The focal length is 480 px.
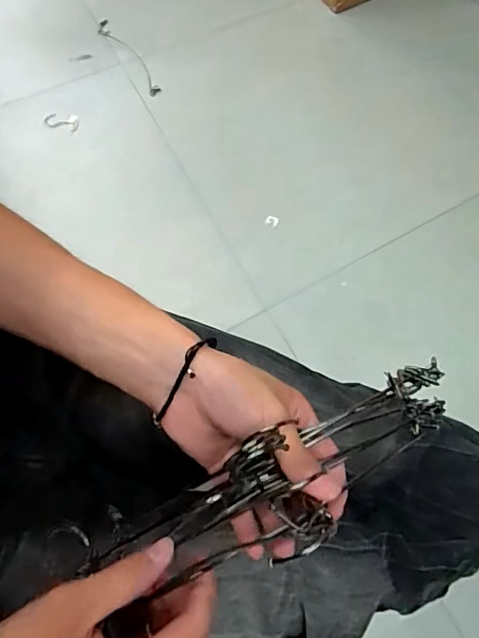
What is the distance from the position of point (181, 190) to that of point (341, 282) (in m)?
0.41

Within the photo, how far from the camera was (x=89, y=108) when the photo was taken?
1.13m

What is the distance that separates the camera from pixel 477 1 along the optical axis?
127.0 centimetres

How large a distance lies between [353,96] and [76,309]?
49.22 inches

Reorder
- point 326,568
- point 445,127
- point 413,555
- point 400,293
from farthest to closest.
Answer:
point 445,127 > point 400,293 > point 413,555 > point 326,568

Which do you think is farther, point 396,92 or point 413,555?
point 396,92

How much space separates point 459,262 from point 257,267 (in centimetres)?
45.2

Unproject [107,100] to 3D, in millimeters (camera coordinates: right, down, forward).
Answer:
(-324, -546, 1138)

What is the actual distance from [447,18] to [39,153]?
3.928 ft

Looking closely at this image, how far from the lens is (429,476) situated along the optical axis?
64.1 centimetres

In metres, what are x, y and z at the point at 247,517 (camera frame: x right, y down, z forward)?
(0.007, 0.126, 0.342)

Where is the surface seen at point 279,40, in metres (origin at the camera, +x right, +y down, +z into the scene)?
(0.116, -0.824, 1.295)

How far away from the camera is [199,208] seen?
106.2 cm

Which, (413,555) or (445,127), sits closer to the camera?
(413,555)

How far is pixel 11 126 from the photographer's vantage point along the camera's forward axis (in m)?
1.09

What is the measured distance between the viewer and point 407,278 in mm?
1017

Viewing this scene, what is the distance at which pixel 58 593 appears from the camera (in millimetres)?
289

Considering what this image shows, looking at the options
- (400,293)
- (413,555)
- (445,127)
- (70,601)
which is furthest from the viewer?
(445,127)

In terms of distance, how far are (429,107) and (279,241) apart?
661mm

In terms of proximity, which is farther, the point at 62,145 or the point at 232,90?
the point at 232,90

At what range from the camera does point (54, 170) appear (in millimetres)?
1065

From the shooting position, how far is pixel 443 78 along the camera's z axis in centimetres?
125.5

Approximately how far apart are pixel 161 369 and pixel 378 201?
3.767 ft
